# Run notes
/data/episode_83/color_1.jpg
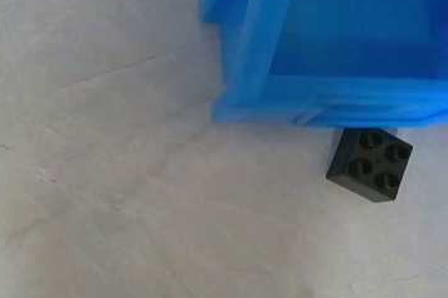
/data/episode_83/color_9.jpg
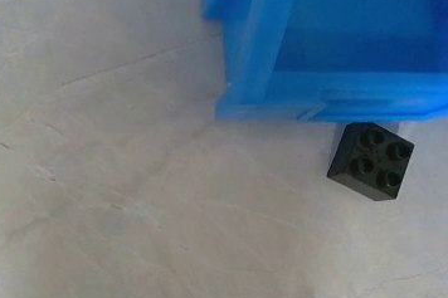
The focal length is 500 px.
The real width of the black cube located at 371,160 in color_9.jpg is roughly four centimetres.
